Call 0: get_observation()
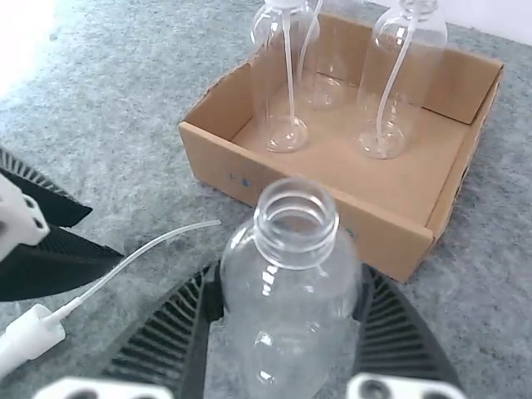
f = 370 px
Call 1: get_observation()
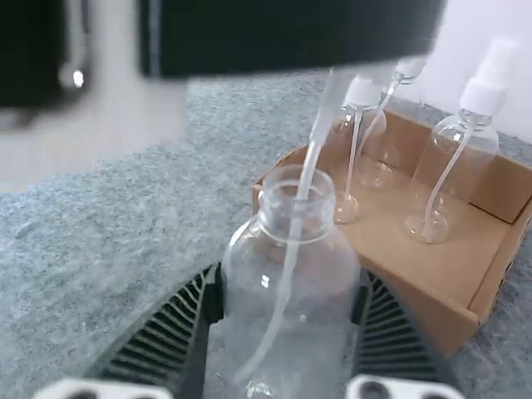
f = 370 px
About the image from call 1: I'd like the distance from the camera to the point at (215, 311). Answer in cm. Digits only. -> 11.9
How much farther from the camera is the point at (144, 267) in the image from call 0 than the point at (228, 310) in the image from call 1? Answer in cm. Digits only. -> 11.2
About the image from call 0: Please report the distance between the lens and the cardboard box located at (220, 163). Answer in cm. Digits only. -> 23.2
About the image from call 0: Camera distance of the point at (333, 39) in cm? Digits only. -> 30.8
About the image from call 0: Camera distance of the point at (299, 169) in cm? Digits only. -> 27.7
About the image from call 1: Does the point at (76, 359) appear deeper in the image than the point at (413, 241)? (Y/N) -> N
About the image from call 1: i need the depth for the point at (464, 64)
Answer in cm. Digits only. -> 42.3
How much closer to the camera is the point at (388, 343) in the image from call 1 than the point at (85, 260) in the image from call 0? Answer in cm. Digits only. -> 6.4
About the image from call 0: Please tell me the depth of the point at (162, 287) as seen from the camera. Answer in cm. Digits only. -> 22.4
